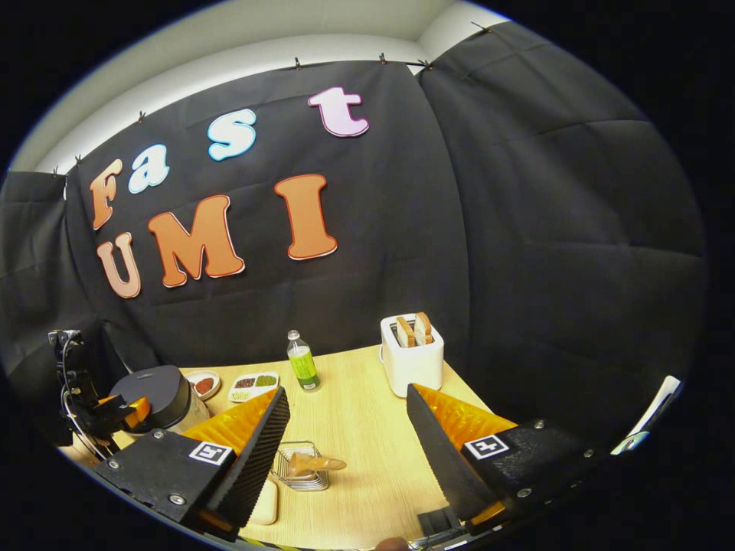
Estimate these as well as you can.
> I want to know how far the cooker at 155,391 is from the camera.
It's about 29.6 cm away.
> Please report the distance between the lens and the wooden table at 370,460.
The camera is 32.1 cm from the wooden table at 370,460.
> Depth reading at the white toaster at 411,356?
That's 47.0 cm.
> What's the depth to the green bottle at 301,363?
About 56.4 cm.
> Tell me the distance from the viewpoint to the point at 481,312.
82.0 cm from the camera.
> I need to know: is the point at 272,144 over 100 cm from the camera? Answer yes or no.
No.
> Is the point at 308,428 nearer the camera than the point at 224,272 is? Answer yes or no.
Yes.
